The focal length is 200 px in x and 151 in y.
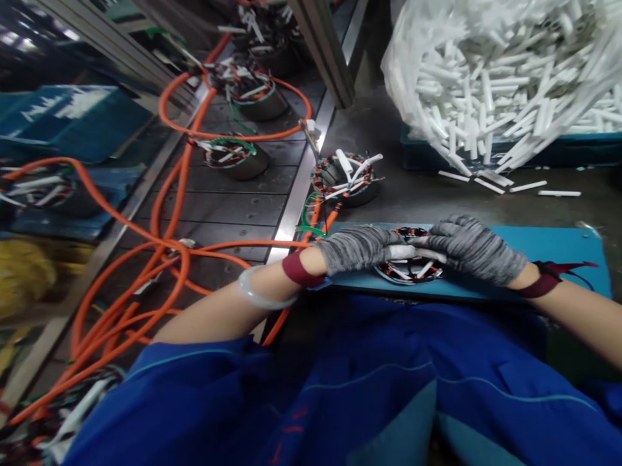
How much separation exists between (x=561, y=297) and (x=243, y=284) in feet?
1.10

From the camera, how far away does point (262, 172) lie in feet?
1.86

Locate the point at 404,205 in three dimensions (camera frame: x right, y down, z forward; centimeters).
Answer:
(17.7, -7.2, 36.1)

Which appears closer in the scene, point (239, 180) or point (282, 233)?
point (282, 233)

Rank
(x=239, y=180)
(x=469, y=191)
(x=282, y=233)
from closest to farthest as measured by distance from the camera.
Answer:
(x=469, y=191), (x=282, y=233), (x=239, y=180)

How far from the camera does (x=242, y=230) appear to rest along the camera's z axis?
1.751ft

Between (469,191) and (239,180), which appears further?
(239,180)

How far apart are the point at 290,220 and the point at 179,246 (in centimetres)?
23.6

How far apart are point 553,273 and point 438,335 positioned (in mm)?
191

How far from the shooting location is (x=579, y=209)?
226 millimetres

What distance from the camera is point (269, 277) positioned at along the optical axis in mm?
251

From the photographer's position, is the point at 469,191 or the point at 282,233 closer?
the point at 469,191

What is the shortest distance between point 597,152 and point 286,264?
53.7 centimetres

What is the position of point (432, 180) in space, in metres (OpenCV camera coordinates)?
(0.234, -0.140, 0.353)

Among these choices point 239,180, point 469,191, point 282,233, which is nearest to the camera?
point 469,191

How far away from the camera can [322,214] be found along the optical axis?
430mm

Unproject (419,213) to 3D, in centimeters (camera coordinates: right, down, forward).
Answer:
(19.8, -5.0, 34.1)

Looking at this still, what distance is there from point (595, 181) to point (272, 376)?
66.0cm

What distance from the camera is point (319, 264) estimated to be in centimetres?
21.2

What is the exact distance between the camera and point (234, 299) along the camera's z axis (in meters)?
0.26

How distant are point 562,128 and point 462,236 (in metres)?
0.24

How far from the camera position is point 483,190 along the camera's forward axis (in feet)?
0.99

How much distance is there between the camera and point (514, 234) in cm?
25.5
